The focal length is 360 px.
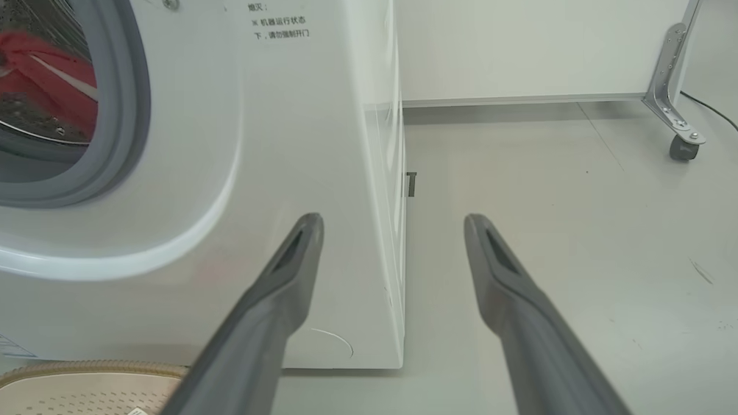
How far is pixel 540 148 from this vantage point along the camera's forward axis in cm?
76.2

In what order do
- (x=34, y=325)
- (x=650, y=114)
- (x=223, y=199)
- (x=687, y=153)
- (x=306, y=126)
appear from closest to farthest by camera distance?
(x=306, y=126)
(x=223, y=199)
(x=34, y=325)
(x=687, y=153)
(x=650, y=114)

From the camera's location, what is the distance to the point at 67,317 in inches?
15.32

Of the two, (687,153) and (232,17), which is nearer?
(232,17)

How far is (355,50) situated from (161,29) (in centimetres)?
10.6

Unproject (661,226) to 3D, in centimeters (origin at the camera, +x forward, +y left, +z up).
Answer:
(57.4, -48.2, -3.2)

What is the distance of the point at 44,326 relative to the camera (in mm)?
408

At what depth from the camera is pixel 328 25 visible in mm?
168

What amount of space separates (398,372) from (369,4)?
40.4 cm

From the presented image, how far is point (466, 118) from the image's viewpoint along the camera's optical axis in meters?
0.885

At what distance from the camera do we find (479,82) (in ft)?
2.561

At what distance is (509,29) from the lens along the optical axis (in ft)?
2.271

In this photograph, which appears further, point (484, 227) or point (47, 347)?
point (47, 347)

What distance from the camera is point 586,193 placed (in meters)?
0.647

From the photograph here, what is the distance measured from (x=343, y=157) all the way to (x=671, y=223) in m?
0.630

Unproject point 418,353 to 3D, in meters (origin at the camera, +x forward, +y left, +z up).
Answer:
(0.465, -0.063, -0.185)

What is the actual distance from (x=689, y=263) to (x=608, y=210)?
0.138 m

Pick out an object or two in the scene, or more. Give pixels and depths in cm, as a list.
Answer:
- smooth grey rubber gasket (125, 74): 20.8 cm
